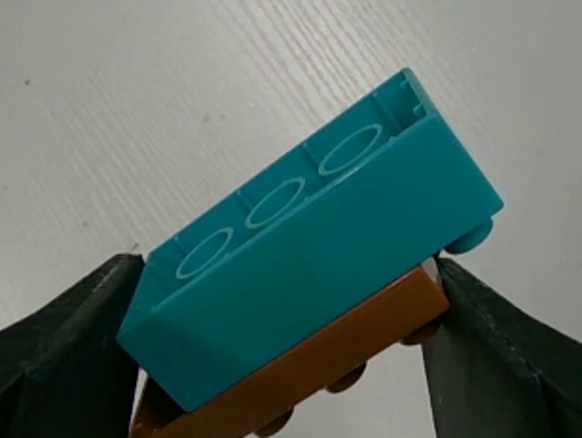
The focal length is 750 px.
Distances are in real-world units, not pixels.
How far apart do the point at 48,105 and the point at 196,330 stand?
234 mm

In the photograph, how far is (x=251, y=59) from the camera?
1.075 ft

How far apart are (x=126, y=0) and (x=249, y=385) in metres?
0.25

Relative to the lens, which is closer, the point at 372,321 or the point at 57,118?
the point at 372,321

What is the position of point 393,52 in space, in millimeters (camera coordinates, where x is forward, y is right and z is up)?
(327, 45, 74)

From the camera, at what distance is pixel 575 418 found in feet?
0.23

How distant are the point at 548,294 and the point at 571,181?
0.161 feet

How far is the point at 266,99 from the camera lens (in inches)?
12.77

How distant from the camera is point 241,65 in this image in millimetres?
327

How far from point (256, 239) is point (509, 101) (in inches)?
9.18

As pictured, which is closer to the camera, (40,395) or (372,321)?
(40,395)

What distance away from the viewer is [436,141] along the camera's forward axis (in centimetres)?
11.2

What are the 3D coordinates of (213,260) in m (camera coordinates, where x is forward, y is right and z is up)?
(0.126, -0.013, -0.007)

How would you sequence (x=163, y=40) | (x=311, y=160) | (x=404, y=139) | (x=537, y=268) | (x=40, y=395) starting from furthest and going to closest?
(x=163, y=40)
(x=537, y=268)
(x=311, y=160)
(x=404, y=139)
(x=40, y=395)

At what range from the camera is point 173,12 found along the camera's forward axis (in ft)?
1.09

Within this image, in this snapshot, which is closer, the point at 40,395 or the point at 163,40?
the point at 40,395

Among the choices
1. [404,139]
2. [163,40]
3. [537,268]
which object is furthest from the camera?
[163,40]

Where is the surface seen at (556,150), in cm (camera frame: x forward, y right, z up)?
(31.7, 11.3, 2.9)

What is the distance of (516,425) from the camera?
0.277ft

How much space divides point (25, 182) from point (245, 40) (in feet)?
0.38

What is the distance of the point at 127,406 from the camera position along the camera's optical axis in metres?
0.13

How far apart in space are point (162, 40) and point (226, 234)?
8.63 inches

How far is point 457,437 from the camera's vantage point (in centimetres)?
11.6
